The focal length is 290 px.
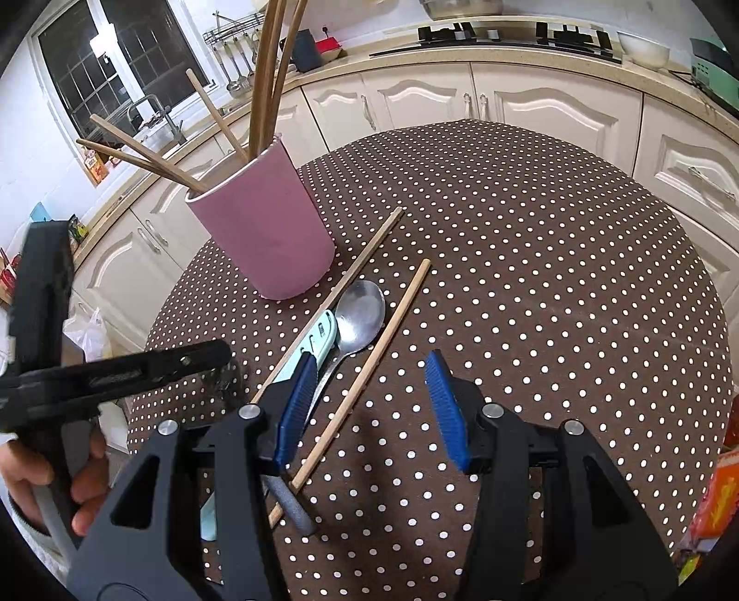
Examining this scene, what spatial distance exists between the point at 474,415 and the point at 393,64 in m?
0.846

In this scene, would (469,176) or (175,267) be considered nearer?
(469,176)

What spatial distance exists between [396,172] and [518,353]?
0.228 m

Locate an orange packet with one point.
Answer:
(720, 490)

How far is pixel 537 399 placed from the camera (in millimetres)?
122

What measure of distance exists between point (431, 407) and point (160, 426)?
0.412ft

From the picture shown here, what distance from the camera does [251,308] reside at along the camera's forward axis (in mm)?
228

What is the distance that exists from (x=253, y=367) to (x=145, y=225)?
39.60 inches

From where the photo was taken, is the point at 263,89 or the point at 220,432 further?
the point at 263,89

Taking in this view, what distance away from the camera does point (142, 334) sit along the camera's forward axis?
0.930 m

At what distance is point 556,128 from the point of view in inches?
17.70

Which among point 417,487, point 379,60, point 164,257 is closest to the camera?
point 417,487

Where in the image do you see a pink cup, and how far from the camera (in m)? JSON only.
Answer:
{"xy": [272, 231], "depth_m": 0.180}

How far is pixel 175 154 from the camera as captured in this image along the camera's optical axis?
771 mm

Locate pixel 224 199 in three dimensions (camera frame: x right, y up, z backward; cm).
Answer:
(-8.9, 5.3, -15.2)

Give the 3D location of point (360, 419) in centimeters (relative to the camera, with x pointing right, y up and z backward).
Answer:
(-0.6, -7.3, -14.7)

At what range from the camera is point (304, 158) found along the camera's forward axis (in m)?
1.150

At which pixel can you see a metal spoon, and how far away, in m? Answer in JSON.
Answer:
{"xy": [360, 314], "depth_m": 0.183}

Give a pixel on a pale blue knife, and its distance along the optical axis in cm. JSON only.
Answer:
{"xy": [318, 337], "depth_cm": 17.6}

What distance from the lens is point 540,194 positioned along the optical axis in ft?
0.681

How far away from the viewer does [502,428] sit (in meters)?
0.067
